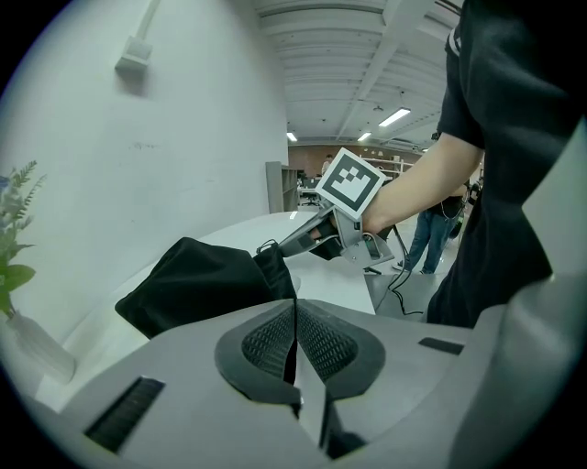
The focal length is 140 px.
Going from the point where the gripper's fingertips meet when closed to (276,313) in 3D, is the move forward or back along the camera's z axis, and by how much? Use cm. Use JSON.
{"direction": "back", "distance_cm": 2.6}

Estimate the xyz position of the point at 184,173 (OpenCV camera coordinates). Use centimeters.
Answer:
(-39.2, -21.3, 40.2)

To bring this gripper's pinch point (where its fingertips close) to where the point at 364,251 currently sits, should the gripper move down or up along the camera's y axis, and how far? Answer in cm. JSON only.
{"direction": "up", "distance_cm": 2.5}

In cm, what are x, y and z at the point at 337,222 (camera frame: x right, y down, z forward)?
(5.6, -1.3, 17.2)

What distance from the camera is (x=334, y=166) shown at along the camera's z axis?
6.28 inches

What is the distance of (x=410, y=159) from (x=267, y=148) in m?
5.485

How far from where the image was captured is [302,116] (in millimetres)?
3089

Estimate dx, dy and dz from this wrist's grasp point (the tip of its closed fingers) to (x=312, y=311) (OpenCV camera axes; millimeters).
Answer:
(4, 0, -24)

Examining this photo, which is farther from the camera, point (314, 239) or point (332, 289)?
point (332, 289)

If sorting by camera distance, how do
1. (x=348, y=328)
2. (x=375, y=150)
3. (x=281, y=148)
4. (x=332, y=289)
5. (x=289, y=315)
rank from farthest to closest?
(x=375, y=150) → (x=281, y=148) → (x=332, y=289) → (x=289, y=315) → (x=348, y=328)

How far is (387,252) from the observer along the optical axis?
190 mm

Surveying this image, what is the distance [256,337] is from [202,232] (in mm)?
575

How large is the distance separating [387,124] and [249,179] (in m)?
3.701

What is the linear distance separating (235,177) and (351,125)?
4.384 meters

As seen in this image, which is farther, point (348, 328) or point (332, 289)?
point (332, 289)

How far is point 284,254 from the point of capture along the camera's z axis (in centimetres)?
23.5

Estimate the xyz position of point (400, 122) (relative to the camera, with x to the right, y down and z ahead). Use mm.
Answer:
(2766, -2874, 2490)

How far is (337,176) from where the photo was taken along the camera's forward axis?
161 mm

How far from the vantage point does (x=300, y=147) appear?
169.12 inches

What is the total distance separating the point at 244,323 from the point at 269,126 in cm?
157.5

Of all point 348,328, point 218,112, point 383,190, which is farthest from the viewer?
point 218,112

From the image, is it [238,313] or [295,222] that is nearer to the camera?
[238,313]

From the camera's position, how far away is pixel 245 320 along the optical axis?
0.071m

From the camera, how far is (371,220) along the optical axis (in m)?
0.185

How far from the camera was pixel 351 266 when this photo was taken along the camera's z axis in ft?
0.969

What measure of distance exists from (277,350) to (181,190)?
548 mm

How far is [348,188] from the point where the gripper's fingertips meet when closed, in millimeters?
132
